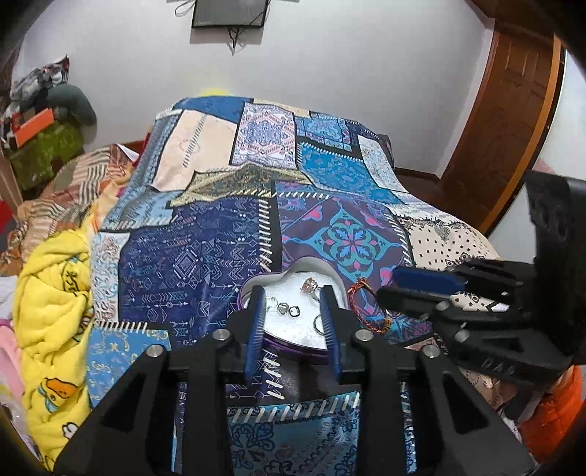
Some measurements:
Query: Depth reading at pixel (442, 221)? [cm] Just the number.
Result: 38.1
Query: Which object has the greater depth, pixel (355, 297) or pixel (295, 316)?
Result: pixel (355, 297)
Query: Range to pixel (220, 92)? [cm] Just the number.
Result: 110.3
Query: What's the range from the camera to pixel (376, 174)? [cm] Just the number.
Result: 63.7
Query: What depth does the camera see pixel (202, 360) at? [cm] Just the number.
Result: 6.4
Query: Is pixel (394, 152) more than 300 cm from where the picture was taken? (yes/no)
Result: no
